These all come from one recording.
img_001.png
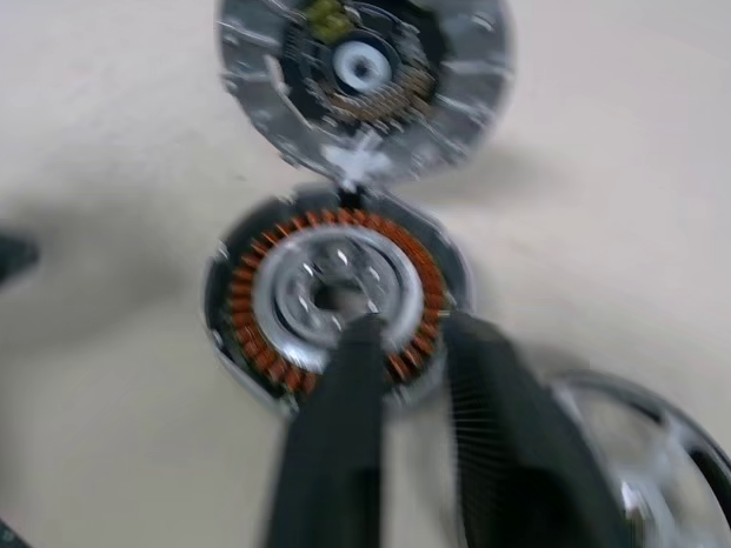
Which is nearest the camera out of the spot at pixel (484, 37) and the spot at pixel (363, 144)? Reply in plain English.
That's the spot at pixel (484, 37).
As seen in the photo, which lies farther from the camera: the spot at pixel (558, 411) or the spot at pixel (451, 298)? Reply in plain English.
the spot at pixel (451, 298)
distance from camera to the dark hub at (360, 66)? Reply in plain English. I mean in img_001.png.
Close to 155 mm.
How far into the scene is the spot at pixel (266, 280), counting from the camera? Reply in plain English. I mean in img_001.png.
About 171 mm from the camera.
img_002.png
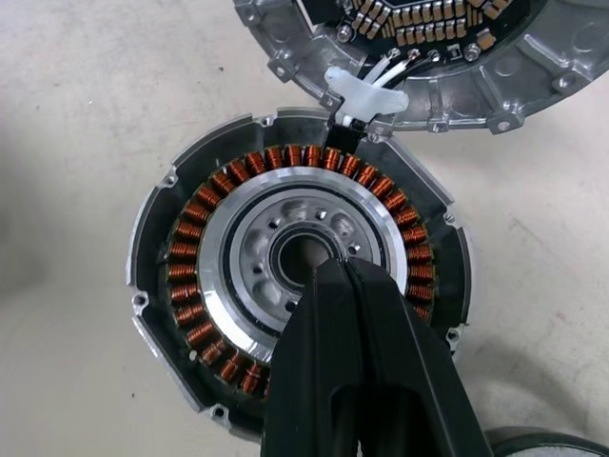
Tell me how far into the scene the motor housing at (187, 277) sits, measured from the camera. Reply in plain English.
I'd say 107 mm.
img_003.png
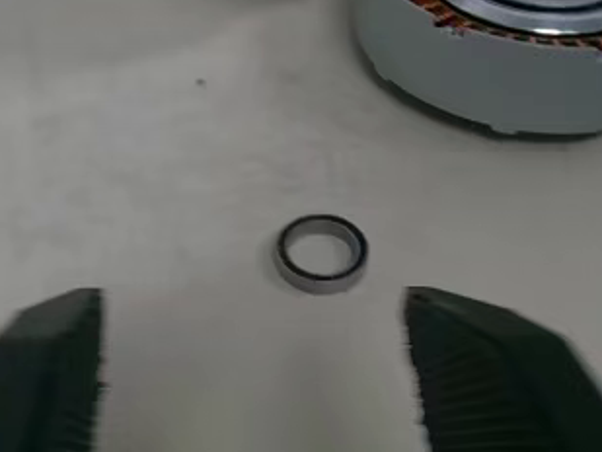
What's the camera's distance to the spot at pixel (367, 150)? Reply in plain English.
Roughly 196 mm from the viewpoint.
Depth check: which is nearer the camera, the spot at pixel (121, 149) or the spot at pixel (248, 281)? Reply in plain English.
I'd say the spot at pixel (248, 281).
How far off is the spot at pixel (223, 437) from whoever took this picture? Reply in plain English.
Close to 135 mm.
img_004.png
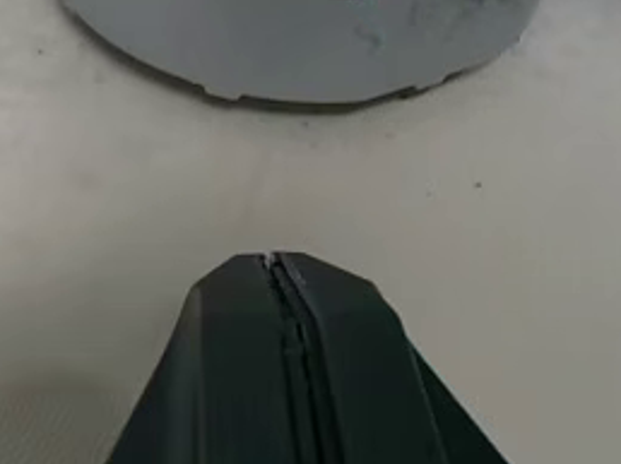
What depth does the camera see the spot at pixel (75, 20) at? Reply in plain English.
171 mm from the camera.
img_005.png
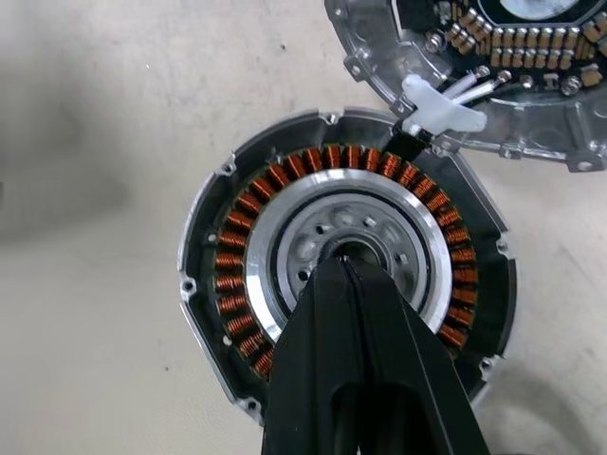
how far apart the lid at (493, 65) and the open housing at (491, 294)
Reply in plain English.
About 65 mm apart.
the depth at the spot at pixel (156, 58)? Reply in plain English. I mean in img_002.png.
156 mm, roughly.
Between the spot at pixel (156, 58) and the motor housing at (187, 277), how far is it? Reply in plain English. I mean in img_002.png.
Estimated: 103 mm.
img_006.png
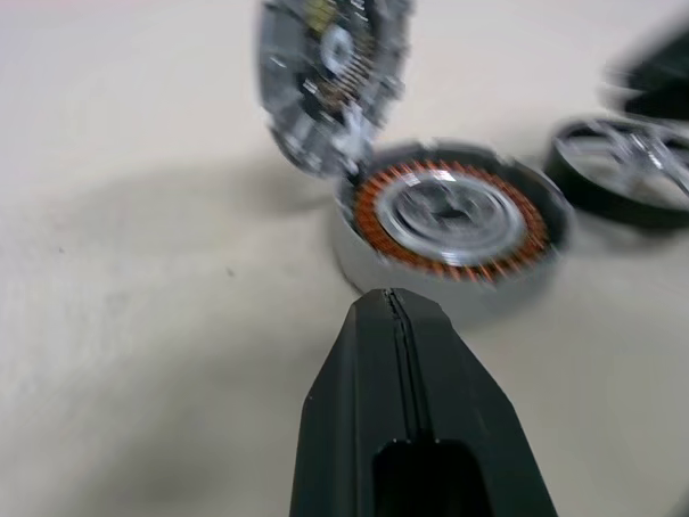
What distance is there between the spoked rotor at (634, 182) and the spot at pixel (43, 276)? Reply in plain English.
It's about 263 mm.
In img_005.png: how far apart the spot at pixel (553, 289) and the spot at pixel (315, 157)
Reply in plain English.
Best guess: 106 mm.
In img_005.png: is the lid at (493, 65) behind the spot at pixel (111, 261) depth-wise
no
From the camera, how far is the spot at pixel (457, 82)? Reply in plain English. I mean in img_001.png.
About 151 mm.
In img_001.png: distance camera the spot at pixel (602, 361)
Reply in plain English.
It's about 185 mm away.
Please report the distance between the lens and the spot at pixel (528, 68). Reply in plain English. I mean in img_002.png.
90 mm.
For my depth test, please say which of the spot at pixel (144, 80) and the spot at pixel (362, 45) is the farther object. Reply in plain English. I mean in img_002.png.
The spot at pixel (144, 80) is the farther one.
